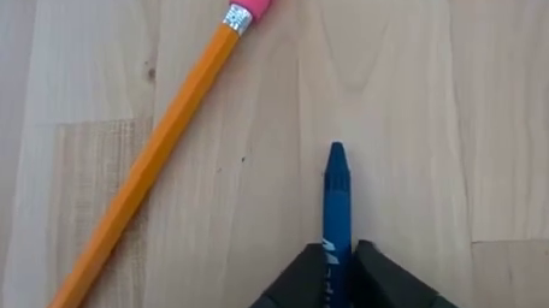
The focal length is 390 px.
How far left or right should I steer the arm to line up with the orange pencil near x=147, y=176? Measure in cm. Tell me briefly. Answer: About 5.2 cm to the left, I think.
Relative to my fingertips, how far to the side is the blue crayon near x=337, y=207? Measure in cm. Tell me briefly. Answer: I'd say 0.2 cm to the left.
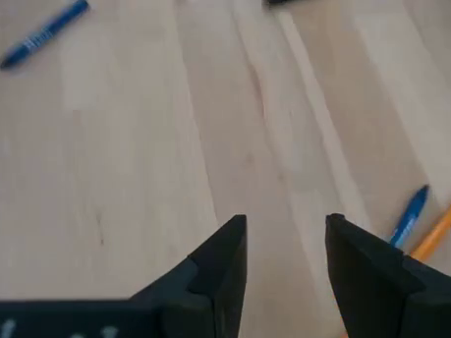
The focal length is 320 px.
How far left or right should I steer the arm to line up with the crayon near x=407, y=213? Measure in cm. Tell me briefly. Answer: About 8.2 cm to the right, I think.
